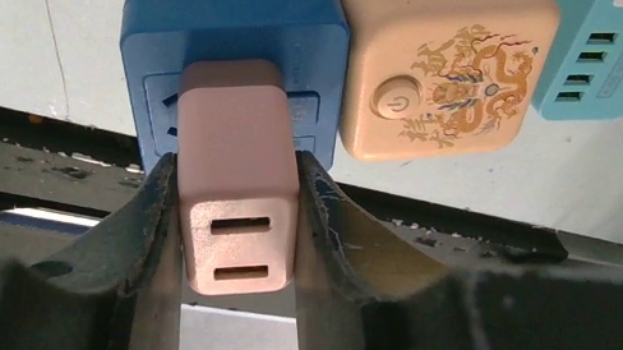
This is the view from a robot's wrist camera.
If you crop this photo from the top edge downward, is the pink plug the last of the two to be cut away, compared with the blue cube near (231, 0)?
yes
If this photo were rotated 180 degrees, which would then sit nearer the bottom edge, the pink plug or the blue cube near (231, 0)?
the blue cube
